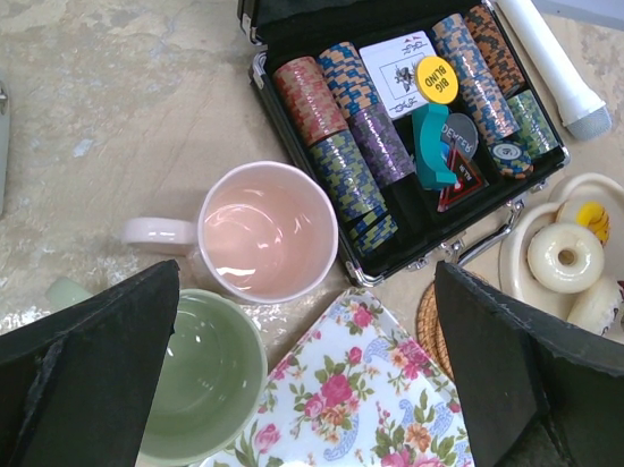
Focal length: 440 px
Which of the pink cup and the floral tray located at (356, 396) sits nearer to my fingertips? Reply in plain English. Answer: The pink cup is closer.
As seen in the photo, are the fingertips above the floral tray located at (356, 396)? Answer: Yes.
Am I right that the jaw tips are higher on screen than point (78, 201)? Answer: No.
